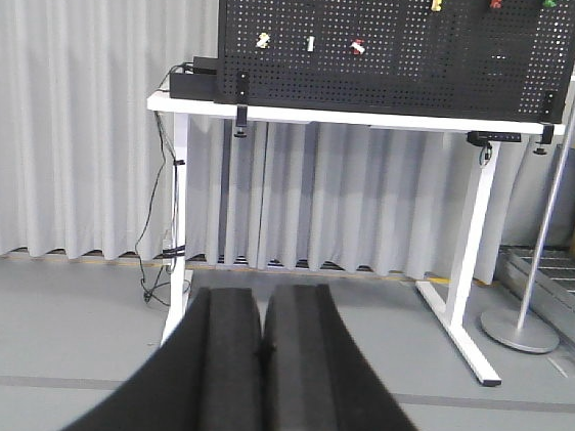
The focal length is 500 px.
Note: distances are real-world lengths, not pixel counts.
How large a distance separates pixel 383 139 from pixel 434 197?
339mm

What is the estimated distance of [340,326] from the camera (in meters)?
0.102

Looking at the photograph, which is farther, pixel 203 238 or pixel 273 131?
pixel 203 238

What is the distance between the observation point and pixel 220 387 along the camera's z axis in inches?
3.35

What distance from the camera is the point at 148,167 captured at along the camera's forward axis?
2.123m

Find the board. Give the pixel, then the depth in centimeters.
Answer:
(397, 40), 135.7 centimeters

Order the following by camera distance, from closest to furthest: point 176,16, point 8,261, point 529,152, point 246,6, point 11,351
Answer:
point 246,6 → point 11,351 → point 176,16 → point 8,261 → point 529,152

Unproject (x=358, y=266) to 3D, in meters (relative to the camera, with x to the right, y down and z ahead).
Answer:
(0.329, 0.236, 2.368)

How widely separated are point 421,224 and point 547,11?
108.2cm

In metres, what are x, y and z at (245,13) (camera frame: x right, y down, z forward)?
(-0.110, -0.525, 1.289)

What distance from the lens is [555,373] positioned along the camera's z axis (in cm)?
179.3

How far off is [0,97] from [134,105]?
1.776 ft

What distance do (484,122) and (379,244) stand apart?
37.99 inches

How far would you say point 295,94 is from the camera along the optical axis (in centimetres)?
137.8

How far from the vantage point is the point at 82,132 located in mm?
2060

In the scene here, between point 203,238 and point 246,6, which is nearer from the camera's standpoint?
point 246,6

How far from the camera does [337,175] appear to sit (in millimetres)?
2203

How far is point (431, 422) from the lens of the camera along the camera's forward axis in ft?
4.967
